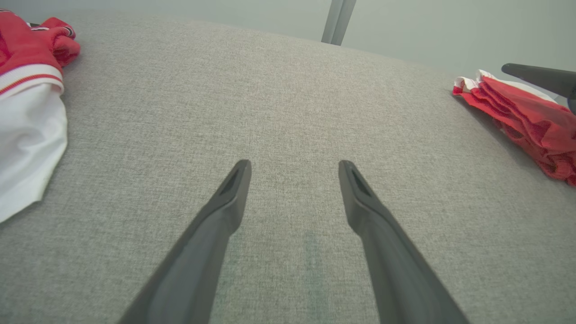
distance from camera to the spot at (454, 109)	27.9 cm
estimated depth of the spot at (53, 230)	11.5 cm
Euclidean distance the spot at (349, 281) to the spot at (53, 230)	17.2 cm
the spot at (363, 220) depth from viewpoint	7.7 cm
the spot at (467, 143) depth estimate	23.2 cm
the spot at (341, 263) camera distance	13.5 cm
depth to the spot at (349, 281)	13.0 cm
